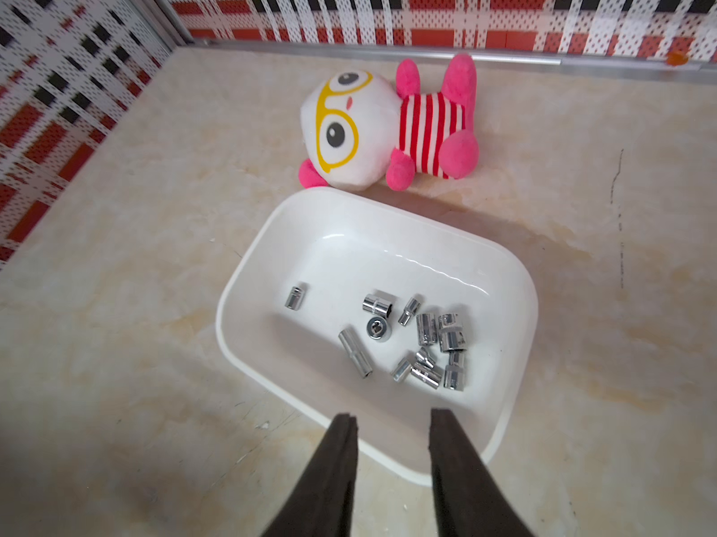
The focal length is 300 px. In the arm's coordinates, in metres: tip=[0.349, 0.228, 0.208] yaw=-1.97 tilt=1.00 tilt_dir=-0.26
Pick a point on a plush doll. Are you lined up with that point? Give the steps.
Plush doll: at (376, 131)
Going straight down, the gripper lands at: (434, 444)
Error right in the image ≈ -0.034 m
Error up in the image ≈ 0.253 m
Image right, in the arm's axes = (cos(yaw), sin(yaw)) = (cos(-1.97), sin(-1.97)) = (-0.389, -0.921)
Image up, in the arm's axes = (-sin(yaw), cos(yaw)) = (0.921, -0.389)
Move = error right × image right + error up × image up = -0.034 × (-0.389, -0.921) + 0.253 × (0.921, -0.389) = (0.246, -0.067) m
Target = tip + move = (0.349, 0.228) + (0.246, -0.067) = (0.595, 0.161) m
Length of the move = √(0.246² + (-0.067)²) = 0.255 m
Lined up (within 0.02 m)? 0.255 ≥ 0.02, so no
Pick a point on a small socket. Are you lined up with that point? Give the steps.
Small socket: at (412, 306)
Going straight down, the gripper lands at: (434, 444)
Error right in the image ≈ -0.012 m
Error up in the image ≈ 0.107 m
Image right, in the arm's axes = (cos(yaw), sin(yaw)) = (cos(-1.97), sin(-1.97)) = (-0.389, -0.921)
Image up, in the arm's axes = (-sin(yaw), cos(yaw)) = (0.921, -0.389)
Move = error right × image right + error up × image up = -0.012 × (-0.389, -0.921) + 0.107 × (0.921, -0.389) = (0.103, -0.031) m
Target = tip + move = (0.349, 0.228) + (0.103, -0.031) = (0.452, 0.197) m
Length of the move = √(0.103² + (-0.031)²) = 0.108 m
Lined up (within 0.02 m)? 0.108 ≥ 0.02, so no
